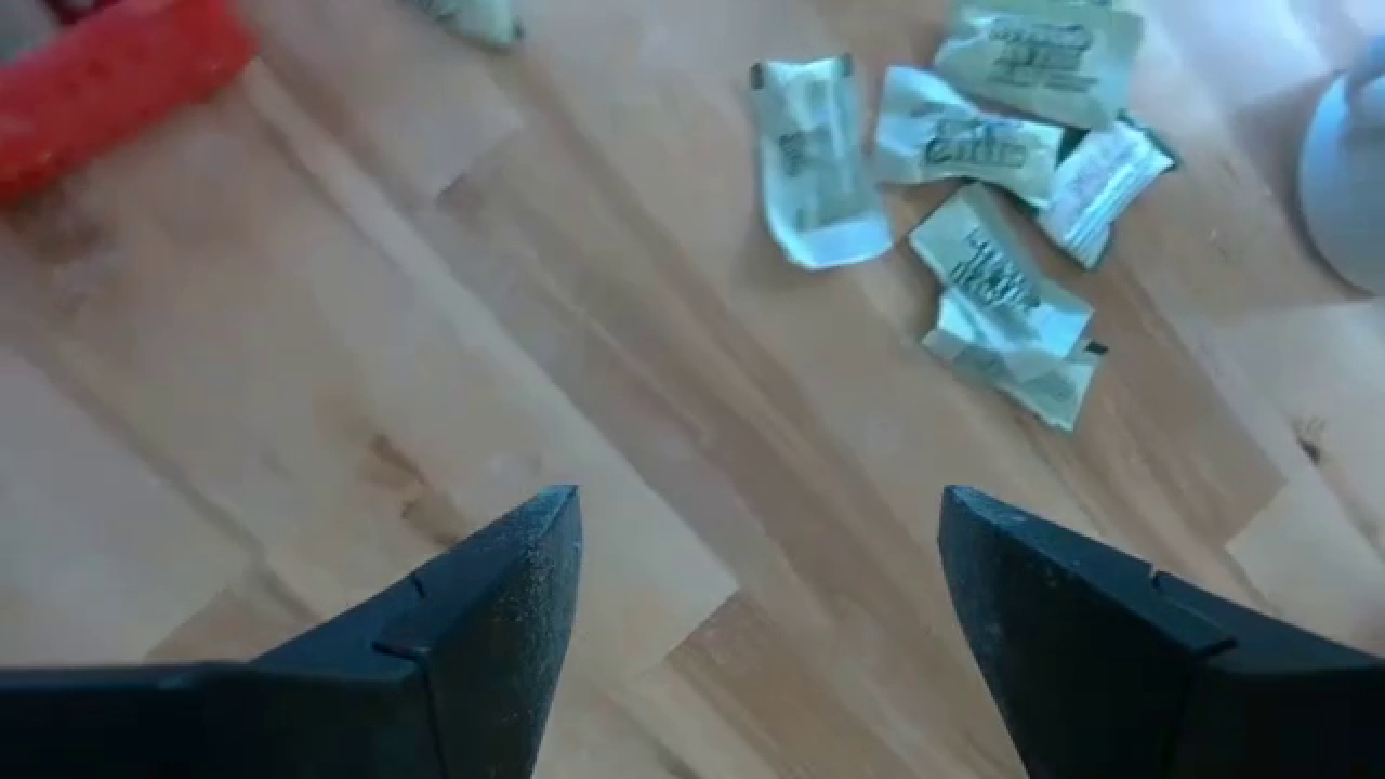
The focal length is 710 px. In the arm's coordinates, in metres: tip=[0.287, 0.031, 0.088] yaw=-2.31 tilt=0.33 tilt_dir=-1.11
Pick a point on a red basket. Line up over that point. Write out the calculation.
Red basket: at (152, 53)
Spot straight below the gripper: (695, 436)
Offset right in the picture ≈ -0.134 m
Offset up in the picture ≈ 0.096 m
Picture right, in the arm's axes = (cos(yaw), sin(yaw)) = (cos(-2.31), sin(-2.31)) = (-0.674, -0.739)
Picture up, in the arm's axes = (-sin(yaw), cos(yaw)) = (0.739, -0.674)
Move = offset right × picture right + offset up × picture up = -0.134 × (-0.674, -0.739) + 0.096 × (0.739, -0.674) = (0.161, 0.034) m
Target = tip + move = (0.287, 0.031) + (0.161, 0.034) = (0.448, 0.065) m
Length of the move = √(0.161² + 0.034²) = 0.165 m
Lined up before moving (within 0.02 m)? 0.165 ≥ 0.02, so no
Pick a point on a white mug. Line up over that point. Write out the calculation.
White mug: at (1344, 148)
Spot straight below the gripper: (695, 436)
Offset right in the picture ≈ 0.203 m
Offset up in the picture ≈ 0.089 m
Picture right, in the arm's axes = (cos(yaw), sin(yaw)) = (cos(-2.31), sin(-2.31)) = (-0.674, -0.739)
Picture up, in the arm's axes = (-sin(yaw), cos(yaw)) = (0.739, -0.674)
Move = offset right × picture right + offset up × picture up = 0.203 × (-0.674, -0.739) + 0.089 × (0.739, -0.674) = (-0.071, -0.210) m
Target = tip + move = (0.287, 0.031) + (-0.071, -0.210) = (0.216, -0.179) m
Length of the move = √((-0.071)² + (-0.210)²) = 0.222 m
Lined up before moving (within 0.02 m)? 0.222 ≥ 0.02, so no
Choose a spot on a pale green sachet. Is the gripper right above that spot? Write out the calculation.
Pale green sachet: at (825, 206)
Spot straight below the gripper: (695, 436)
Offset right in the picture ≈ 0.038 m
Offset up in the picture ≈ 0.068 m
Picture right, in the arm's axes = (cos(yaw), sin(yaw)) = (cos(-2.31), sin(-2.31)) = (-0.674, -0.739)
Picture up, in the arm's axes = (-sin(yaw), cos(yaw)) = (0.739, -0.674)
Move = offset right × picture right + offset up × picture up = 0.038 × (-0.674, -0.739) + 0.068 × (0.739, -0.674) = (0.025, -0.074) m
Target = tip + move = (0.287, 0.031) + (0.025, -0.074) = (0.312, -0.043) m
Length of the move = √(0.025² + (-0.074)²) = 0.078 m
Lined up (within 0.02 m)? 0.078 ≥ 0.02, so no
